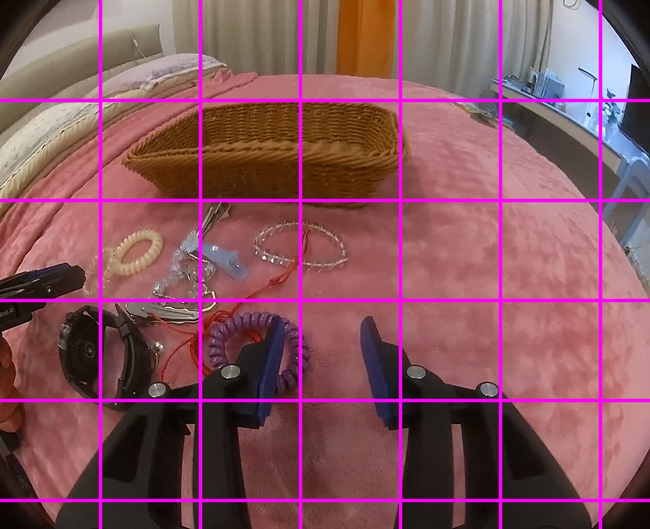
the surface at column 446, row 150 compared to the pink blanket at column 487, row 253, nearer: the pink blanket at column 487, row 253
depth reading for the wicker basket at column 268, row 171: 7.3 inches
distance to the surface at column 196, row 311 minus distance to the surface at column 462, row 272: -0.9 inches
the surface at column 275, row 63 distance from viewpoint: 57.2 inches
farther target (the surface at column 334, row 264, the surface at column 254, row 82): the surface at column 254, row 82
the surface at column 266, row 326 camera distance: 5.3 inches
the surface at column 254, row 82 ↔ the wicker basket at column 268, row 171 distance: 40.9 inches
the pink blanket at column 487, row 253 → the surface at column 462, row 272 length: 1.7 inches
